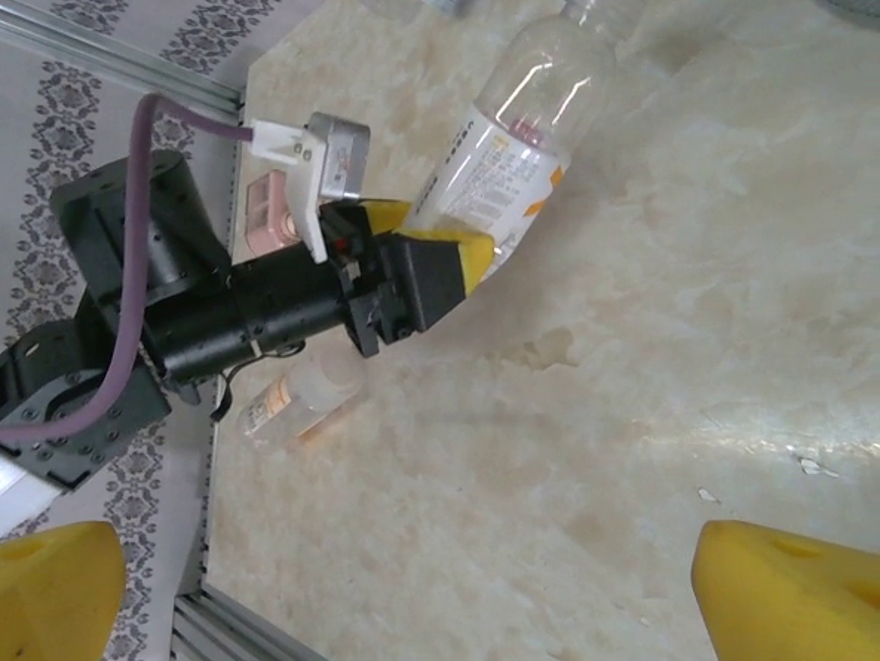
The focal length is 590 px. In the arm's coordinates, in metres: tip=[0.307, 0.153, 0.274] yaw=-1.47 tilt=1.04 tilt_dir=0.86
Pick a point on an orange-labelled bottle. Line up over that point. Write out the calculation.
Orange-labelled bottle: at (526, 147)
Where the gripper would land: (851, 491)
Offset right in the image ≈ -0.100 m
Offset up in the image ≈ 0.181 m
Image right, in the arm's axes = (cos(yaw), sin(yaw)) = (cos(-1.47), sin(-1.47)) = (0.101, -0.995)
Image up, in the arm's axes = (-sin(yaw), cos(yaw)) = (0.995, 0.101)
Move = offset right × image right + offset up × image up = -0.100 × (0.101, -0.995) + 0.181 × (0.995, 0.101) = (0.170, 0.118) m
Target = tip + move = (0.307, 0.153) + (0.170, 0.118) = (0.477, 0.271) m
Distance to move = √(0.170² + 0.118²) = 0.207 m
Lined up before moving (within 0.02 m)? 0.207 ≥ 0.02, so no
